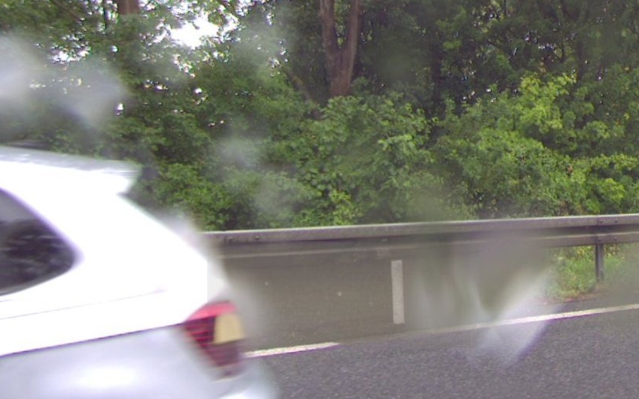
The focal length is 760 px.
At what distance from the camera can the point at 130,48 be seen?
9.46 metres

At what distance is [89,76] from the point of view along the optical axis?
1002 centimetres

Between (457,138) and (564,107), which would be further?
(564,107)

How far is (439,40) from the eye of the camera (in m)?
12.7

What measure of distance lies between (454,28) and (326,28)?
3.06 meters

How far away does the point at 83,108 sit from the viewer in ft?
30.0

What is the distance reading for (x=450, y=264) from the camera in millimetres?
9453

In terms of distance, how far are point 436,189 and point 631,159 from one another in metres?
3.83

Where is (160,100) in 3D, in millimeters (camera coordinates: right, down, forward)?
(-1967, -1212, 9957)

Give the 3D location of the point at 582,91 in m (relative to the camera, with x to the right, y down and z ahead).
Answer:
(4.52, -1.78, 12.58)

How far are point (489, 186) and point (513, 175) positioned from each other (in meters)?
0.43

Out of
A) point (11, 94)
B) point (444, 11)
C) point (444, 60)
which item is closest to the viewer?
point (11, 94)

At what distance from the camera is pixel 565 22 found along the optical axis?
1235 cm

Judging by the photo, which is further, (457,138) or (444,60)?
(444,60)

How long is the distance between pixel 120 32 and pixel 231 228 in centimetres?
641

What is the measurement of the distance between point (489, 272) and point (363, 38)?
20.1ft

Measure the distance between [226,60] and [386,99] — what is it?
3.40 m

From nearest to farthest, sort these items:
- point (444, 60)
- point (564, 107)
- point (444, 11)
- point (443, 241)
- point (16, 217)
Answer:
point (16, 217)
point (443, 241)
point (564, 107)
point (444, 60)
point (444, 11)

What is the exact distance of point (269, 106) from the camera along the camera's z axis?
1066cm

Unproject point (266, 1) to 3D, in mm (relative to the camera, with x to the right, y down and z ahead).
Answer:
(-938, -3461, 13862)

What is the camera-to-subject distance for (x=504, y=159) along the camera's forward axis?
1042 centimetres

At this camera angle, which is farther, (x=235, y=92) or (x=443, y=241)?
(x=235, y=92)

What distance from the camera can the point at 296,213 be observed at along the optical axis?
8.76 feet
